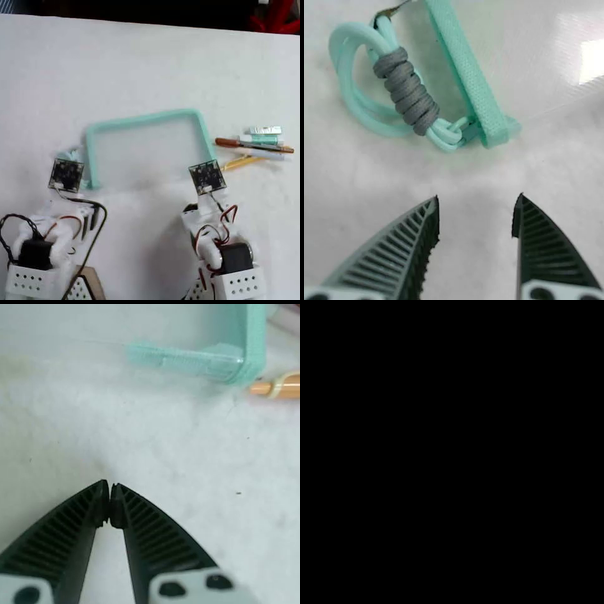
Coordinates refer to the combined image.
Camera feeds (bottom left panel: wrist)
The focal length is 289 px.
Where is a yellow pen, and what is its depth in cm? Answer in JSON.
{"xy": [293, 383], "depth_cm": 17.6}
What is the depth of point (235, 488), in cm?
18.7
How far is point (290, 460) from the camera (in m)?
0.19
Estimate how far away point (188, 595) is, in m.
0.07
